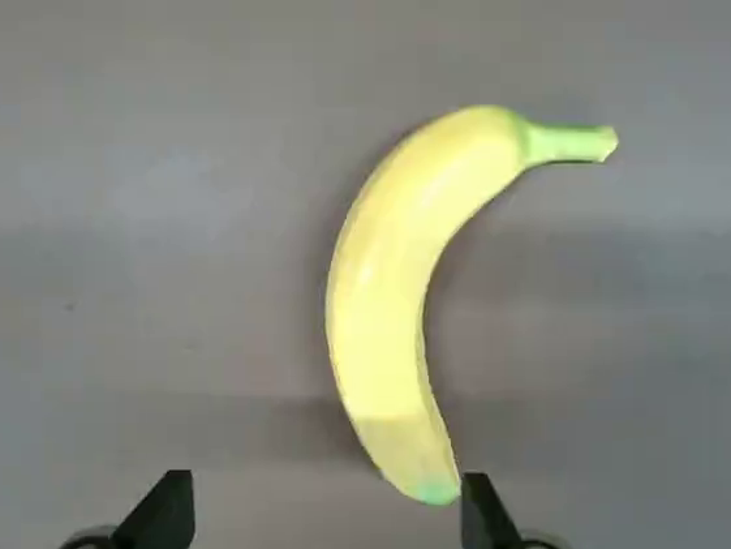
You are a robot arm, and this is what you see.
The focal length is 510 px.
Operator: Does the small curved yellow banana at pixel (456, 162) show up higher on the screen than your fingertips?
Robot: Yes
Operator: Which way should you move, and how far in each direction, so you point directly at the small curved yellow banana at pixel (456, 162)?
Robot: Right: 0.044 metres and up: 0.104 metres
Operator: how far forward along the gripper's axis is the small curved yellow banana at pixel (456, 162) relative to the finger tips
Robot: Approximately 0.043 metres
